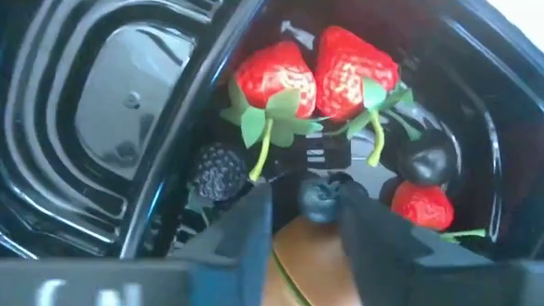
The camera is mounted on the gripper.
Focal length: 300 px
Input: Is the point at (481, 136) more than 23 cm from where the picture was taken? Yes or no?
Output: No
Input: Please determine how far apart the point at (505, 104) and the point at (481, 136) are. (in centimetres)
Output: It's about 1.7 cm.
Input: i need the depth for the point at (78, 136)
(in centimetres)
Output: Approximately 12.6 cm.
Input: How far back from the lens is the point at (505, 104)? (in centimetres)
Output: It's about 10.8 cm away.
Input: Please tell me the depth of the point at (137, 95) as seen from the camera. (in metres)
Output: Roughly 0.126 m from the viewpoint.
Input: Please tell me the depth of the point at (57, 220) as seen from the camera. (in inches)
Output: I'd say 4.8 in.
